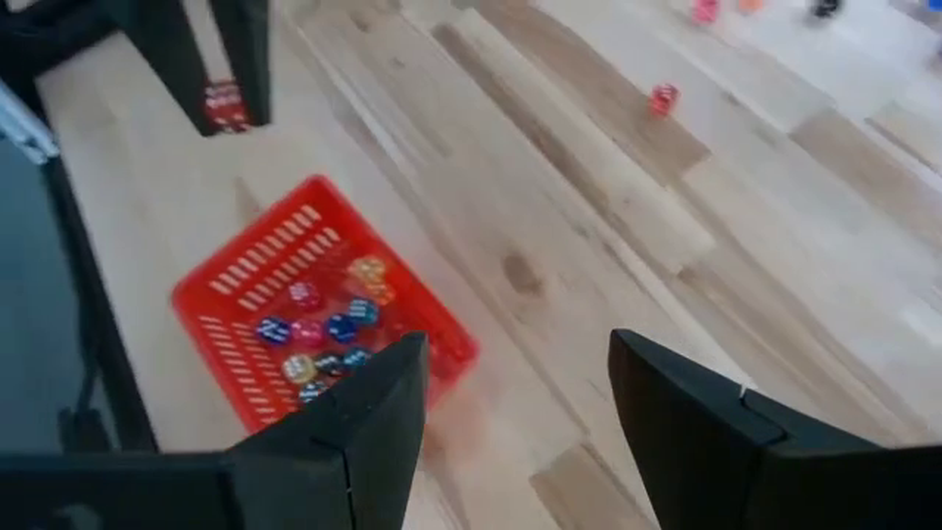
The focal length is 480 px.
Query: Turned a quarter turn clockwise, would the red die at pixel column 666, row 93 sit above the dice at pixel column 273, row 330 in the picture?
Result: no
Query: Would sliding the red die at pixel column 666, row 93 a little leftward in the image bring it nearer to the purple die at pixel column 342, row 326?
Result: yes
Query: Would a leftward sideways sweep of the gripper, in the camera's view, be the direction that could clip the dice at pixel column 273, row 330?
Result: yes
